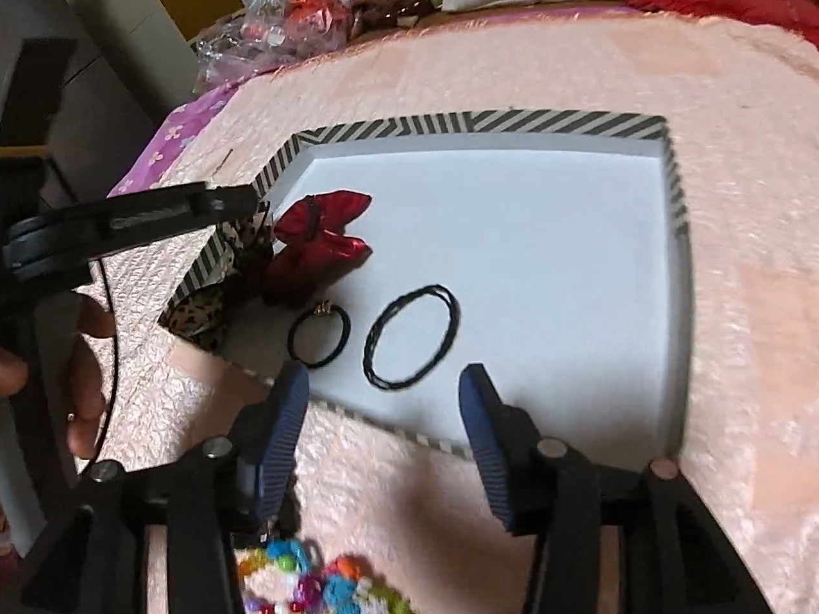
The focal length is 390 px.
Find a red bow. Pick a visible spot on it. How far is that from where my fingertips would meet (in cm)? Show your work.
Where the fingertips would meet: at (383, 379), depth ≈ 12.9 cm
Red bow: at (317, 253), depth ≈ 25.4 cm
Forward = object depth − fingertip depth = 25.4 − 12.9 = 12.5 cm
Right of the fingertips ≈ -4.2 cm
Down from the fingertips ≈ -4.8 cm
Straight-line distance = √(forward² + right² + down²) = √(12.5² + (-4.2)² + (-4.8)²) = 14.0 cm
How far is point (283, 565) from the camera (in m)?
0.14
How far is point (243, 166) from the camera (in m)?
0.46
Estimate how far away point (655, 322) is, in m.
0.16
